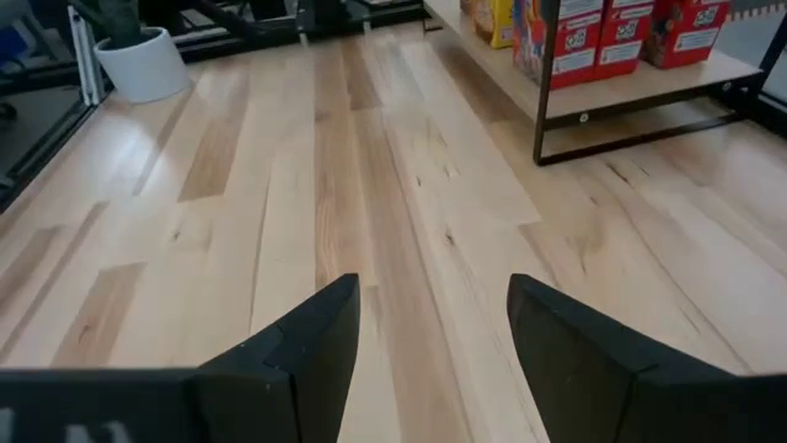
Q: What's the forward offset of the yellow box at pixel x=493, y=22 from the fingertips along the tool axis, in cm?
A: About 37.3 centimetres.
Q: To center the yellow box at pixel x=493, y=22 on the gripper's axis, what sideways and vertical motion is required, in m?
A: Move the gripper 0.090 metres to the right and 0.108 metres up.
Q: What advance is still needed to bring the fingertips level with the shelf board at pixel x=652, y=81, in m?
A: 0.269 metres more.
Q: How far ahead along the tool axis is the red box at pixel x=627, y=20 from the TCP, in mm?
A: Roughly 263 millimetres ahead of the tips.
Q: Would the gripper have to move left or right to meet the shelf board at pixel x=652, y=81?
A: Hmm, right.
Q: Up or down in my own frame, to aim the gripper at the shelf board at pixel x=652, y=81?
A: The gripper should go up.
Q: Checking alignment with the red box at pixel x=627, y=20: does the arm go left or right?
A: From what I can see, right.
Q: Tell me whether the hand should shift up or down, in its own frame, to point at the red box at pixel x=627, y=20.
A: In the gripper's own frame, the vertical direction toward the red box at pixel x=627, y=20 is up.
